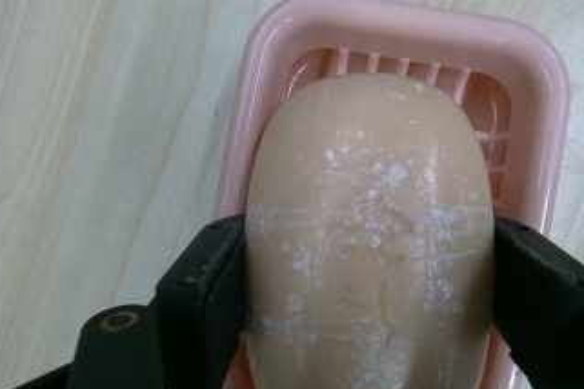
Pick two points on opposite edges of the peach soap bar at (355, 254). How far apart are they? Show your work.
Physical size ≈ 5.1 cm
Opposite edges: (247, 253), (491, 257)
Size in pixels = √((491 - 247)² + (257 - 253)²) = 244 px
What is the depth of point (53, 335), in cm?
14.0
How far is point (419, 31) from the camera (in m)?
0.106
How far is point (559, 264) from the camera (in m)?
0.072
